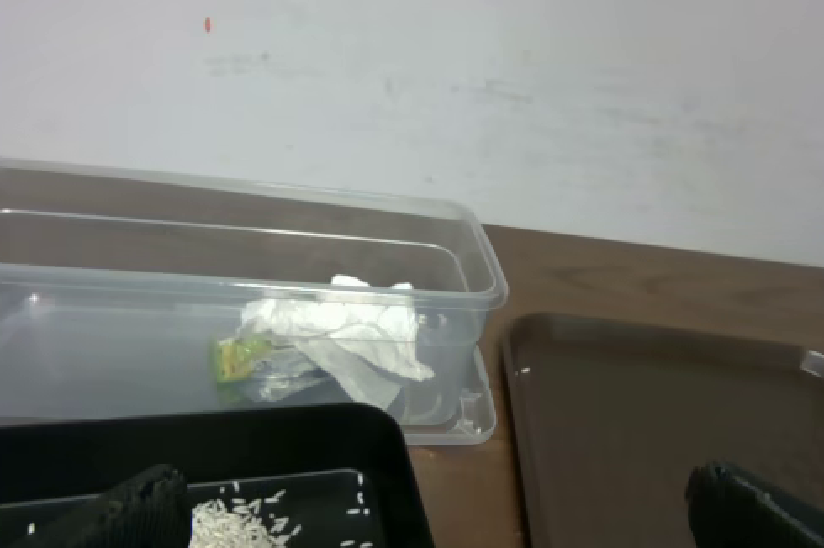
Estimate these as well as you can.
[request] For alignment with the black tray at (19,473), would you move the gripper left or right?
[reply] Left
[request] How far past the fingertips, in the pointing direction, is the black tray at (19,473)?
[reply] Around 4.6 in
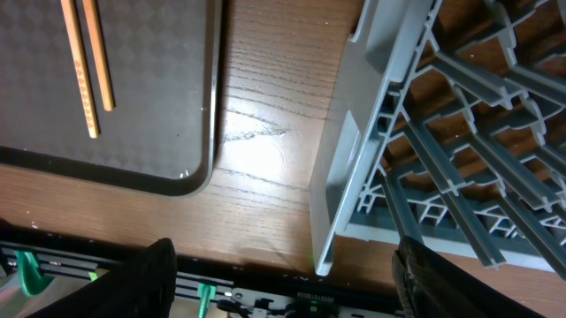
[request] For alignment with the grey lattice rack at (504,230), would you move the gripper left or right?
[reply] Right
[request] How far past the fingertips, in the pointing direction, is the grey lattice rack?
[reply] Around 5.6 in
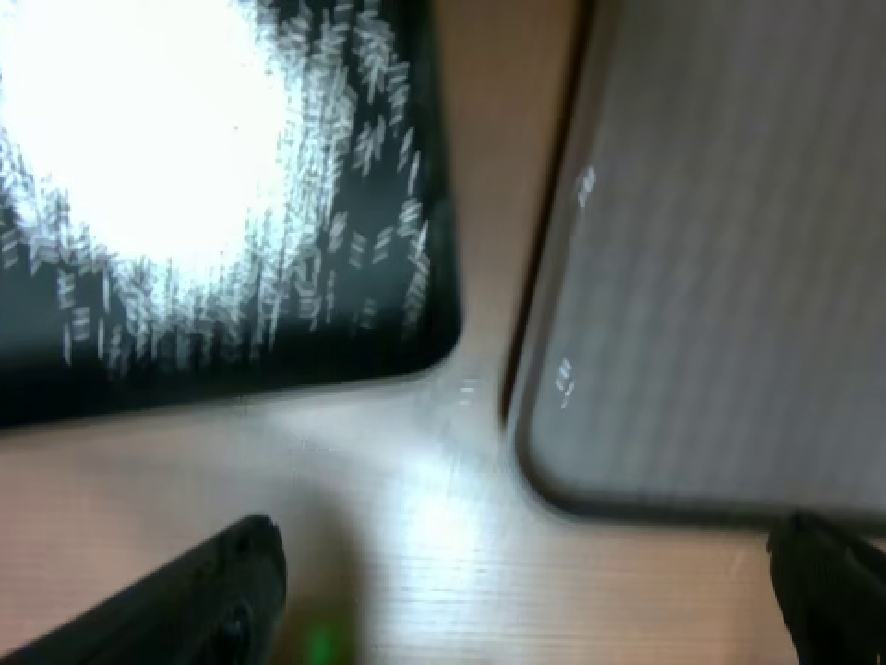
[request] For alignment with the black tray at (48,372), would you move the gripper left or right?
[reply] Left
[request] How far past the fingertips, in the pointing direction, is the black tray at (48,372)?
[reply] Around 4.9 in
